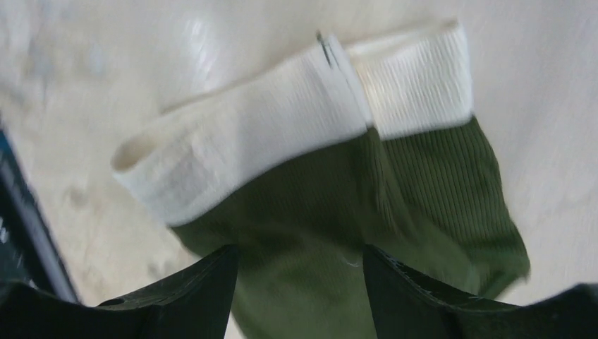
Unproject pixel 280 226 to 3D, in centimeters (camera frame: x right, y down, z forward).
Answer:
(-1.2, 2.7, 15.7)

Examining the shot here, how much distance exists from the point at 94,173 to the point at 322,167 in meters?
0.12

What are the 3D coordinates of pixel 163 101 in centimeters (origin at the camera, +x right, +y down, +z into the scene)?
(-6.4, -3.3, 13.9)

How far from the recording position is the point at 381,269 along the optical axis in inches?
4.43

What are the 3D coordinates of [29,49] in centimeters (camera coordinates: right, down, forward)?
(-11.9, -5.3, 13.1)

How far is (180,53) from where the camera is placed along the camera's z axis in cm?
13.0

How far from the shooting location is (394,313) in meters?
0.10

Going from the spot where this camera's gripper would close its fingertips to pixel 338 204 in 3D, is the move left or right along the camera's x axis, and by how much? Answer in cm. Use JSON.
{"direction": "right", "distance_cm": 1.9}

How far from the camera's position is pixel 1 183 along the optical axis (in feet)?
0.54

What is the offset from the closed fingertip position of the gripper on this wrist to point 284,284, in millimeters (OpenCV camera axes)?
(-9, 26, 23)

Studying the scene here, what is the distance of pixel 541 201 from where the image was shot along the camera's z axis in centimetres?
15.7

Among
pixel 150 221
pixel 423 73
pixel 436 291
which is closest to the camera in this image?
pixel 436 291

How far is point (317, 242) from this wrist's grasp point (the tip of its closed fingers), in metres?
0.02

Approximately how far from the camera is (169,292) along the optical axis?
79 mm

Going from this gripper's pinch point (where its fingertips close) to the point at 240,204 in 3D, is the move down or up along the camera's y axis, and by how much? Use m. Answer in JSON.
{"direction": "up", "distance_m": 0.021}

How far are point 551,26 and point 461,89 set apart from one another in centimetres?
4.2

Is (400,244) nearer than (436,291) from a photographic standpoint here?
No

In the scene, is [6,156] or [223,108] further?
[6,156]

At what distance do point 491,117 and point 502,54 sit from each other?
27mm

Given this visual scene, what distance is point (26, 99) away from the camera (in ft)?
0.46

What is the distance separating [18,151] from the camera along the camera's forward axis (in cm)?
15.3

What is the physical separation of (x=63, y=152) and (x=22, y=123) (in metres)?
0.02

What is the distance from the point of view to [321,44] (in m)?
0.12

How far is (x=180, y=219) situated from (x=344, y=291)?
0.10 m

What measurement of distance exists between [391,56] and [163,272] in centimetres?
17.6

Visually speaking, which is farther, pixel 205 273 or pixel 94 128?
pixel 94 128

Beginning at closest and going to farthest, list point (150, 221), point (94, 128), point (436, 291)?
point (436, 291)
point (94, 128)
point (150, 221)
